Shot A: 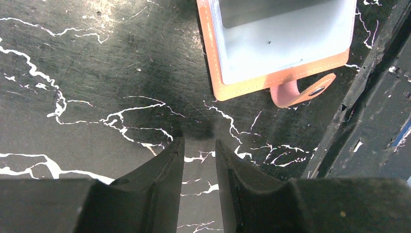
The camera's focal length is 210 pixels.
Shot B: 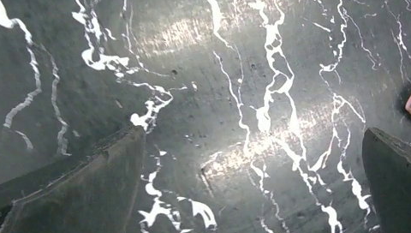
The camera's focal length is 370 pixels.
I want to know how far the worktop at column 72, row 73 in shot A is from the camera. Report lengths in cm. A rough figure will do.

12 cm

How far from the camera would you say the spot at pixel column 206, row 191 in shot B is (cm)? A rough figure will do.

30 cm

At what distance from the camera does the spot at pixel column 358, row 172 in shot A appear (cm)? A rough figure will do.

22 cm

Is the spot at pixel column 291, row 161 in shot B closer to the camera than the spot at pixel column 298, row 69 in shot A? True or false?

False

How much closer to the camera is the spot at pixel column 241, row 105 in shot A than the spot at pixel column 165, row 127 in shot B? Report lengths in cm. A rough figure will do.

14 cm

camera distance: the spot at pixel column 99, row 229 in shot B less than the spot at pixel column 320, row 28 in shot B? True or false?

True

